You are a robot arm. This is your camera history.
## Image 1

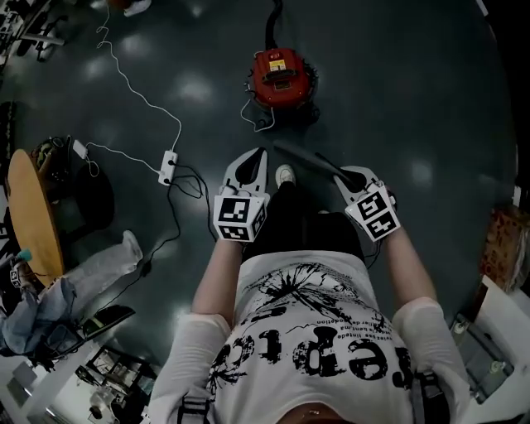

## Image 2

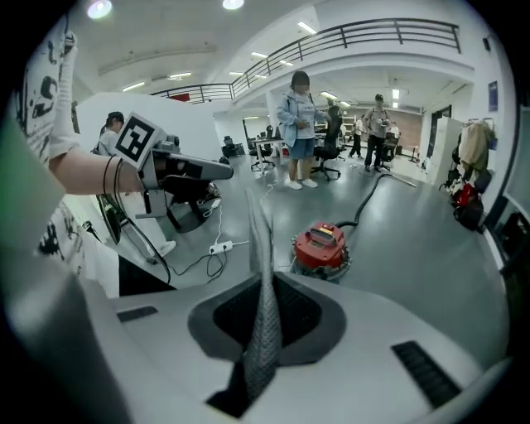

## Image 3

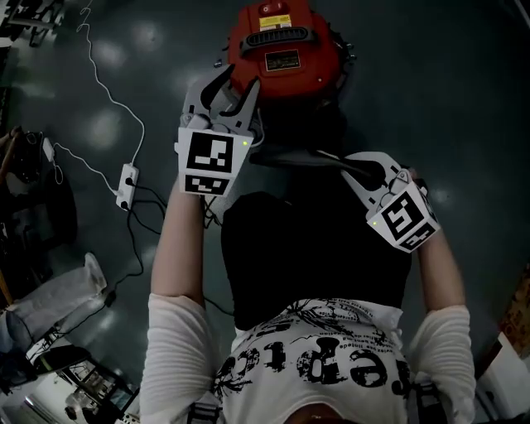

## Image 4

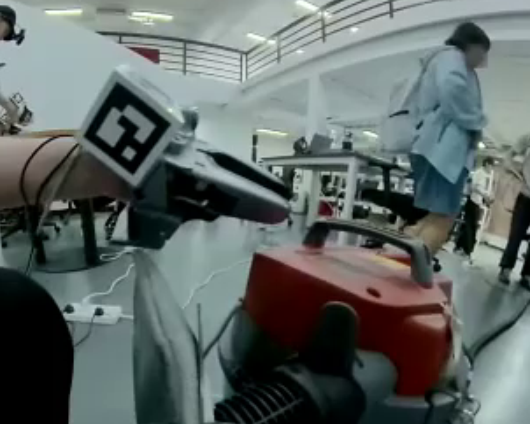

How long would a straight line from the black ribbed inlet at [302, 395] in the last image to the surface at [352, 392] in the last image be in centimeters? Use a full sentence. The surface at [352, 392] in the last image lies at a distance from the black ribbed inlet at [302, 395] in the last image of about 4 centimetres.
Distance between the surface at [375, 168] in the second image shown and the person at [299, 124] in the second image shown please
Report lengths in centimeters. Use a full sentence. The person at [299, 124] in the second image shown lies at a distance from the surface at [375, 168] in the second image shown of about 231 centimetres.
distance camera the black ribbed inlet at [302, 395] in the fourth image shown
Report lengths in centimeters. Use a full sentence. The estimated depth of the black ribbed inlet at [302, 395] in the fourth image shown from the camera is 13 centimetres.
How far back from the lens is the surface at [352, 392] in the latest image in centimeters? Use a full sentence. In camera coordinates, the surface at [352, 392] in the latest image has a depth of 15 centimetres.
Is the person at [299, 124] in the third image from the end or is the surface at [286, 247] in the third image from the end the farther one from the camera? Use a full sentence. Given the person at [299, 124] in the third image from the end and the surface at [286, 247] in the third image from the end, the farther one from the lens is the person at [299, 124] in the third image from the end.
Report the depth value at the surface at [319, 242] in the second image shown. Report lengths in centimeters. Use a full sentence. Seen from the camera, the surface at [319, 242] in the second image shown lies at a depth of 53 centimetres.
